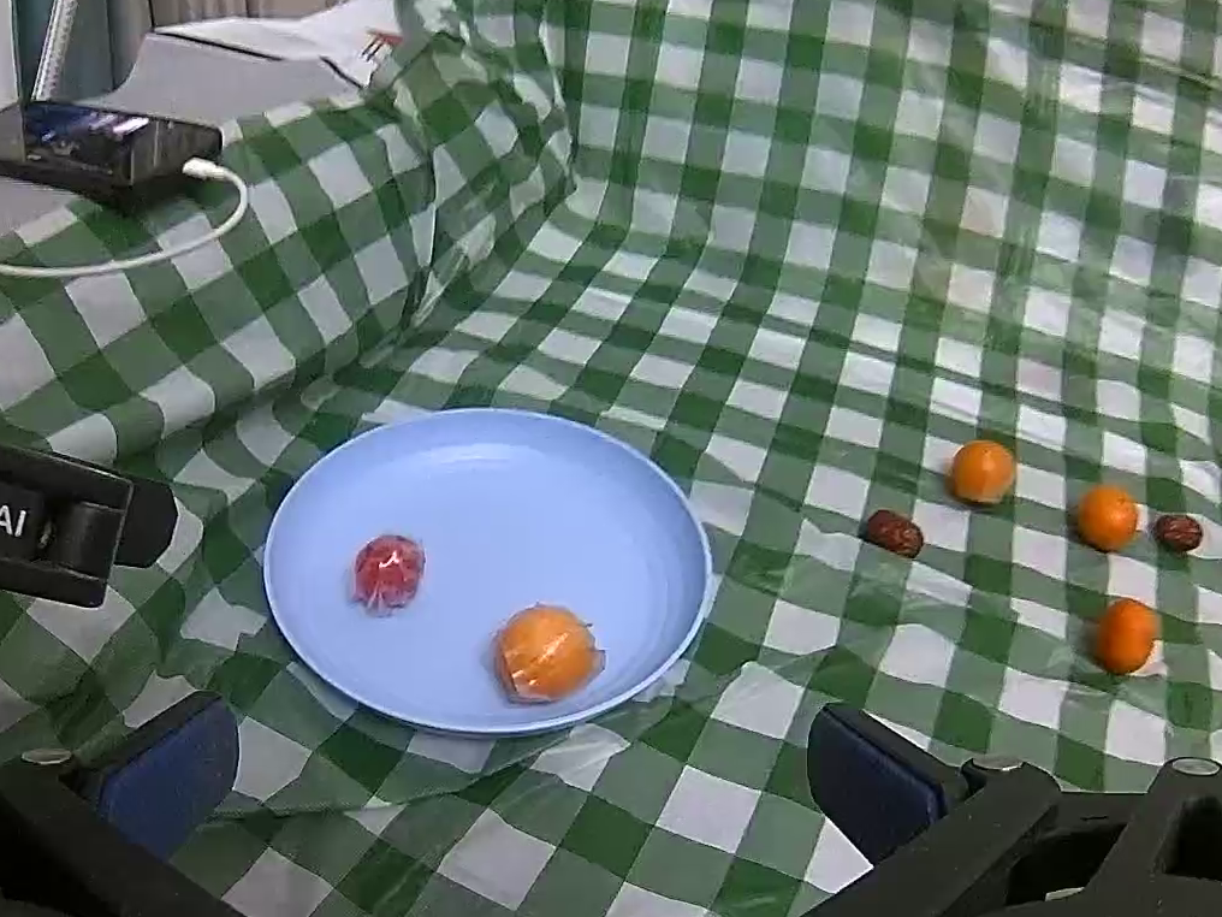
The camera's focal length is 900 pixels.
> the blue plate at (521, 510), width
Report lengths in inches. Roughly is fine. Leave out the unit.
8
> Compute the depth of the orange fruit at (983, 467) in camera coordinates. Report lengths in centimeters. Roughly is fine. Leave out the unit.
45
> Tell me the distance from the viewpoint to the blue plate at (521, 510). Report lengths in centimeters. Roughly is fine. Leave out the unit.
44
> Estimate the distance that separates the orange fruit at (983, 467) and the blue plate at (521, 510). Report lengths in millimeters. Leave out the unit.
257
